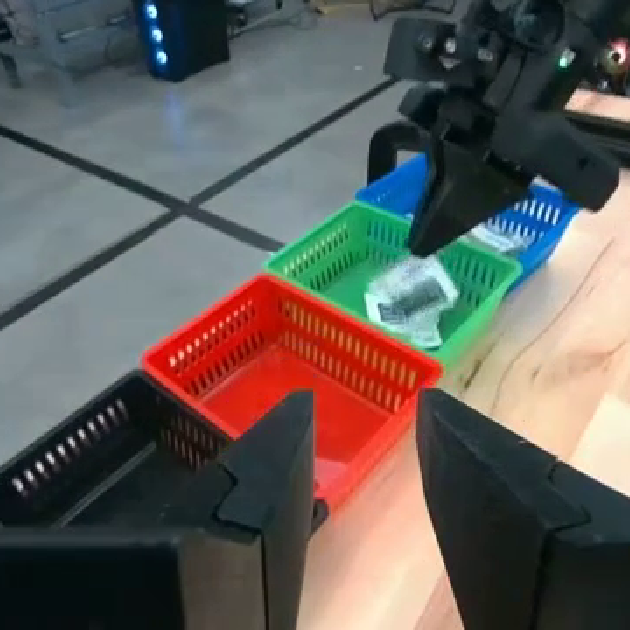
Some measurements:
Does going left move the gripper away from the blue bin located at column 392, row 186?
Yep
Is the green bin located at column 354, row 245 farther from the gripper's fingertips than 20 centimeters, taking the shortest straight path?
Yep
